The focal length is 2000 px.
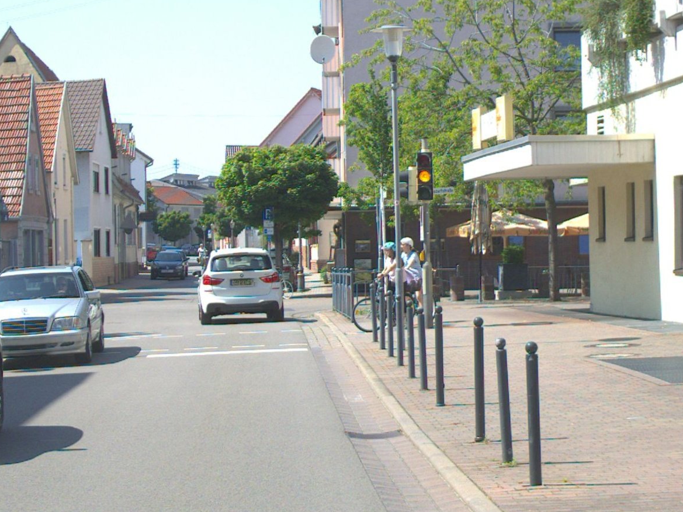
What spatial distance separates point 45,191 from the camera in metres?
66.7

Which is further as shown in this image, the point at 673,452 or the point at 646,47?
the point at 646,47

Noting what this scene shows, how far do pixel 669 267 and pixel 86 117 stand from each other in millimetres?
45704

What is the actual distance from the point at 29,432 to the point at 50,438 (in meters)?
0.76

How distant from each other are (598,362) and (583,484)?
40.2 ft

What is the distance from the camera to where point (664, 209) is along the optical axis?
33998 mm

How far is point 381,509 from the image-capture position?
12.5 meters

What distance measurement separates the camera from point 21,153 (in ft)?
219

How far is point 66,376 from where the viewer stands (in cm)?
2708

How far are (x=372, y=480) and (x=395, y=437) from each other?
12.9 feet

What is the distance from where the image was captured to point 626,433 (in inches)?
668

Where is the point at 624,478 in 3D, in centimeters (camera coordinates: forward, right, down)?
(1359, 191, 150)

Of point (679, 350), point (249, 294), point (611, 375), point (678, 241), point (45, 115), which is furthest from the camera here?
point (45, 115)

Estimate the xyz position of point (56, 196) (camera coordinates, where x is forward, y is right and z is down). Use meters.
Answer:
(69.11, -9.87, -2.05)

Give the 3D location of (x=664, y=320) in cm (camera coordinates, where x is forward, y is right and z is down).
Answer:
(3402, 546, 109)

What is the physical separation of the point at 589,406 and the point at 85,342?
11408 mm

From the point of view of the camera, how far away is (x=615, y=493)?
1271cm

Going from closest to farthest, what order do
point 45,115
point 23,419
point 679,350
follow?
1. point 23,419
2. point 679,350
3. point 45,115

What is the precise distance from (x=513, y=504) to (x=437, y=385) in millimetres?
10535

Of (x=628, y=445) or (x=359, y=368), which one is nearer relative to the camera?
(x=628, y=445)

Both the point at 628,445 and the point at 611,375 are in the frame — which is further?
the point at 611,375

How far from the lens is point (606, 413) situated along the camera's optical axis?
18783 mm

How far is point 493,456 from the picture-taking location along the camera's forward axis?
15.4m
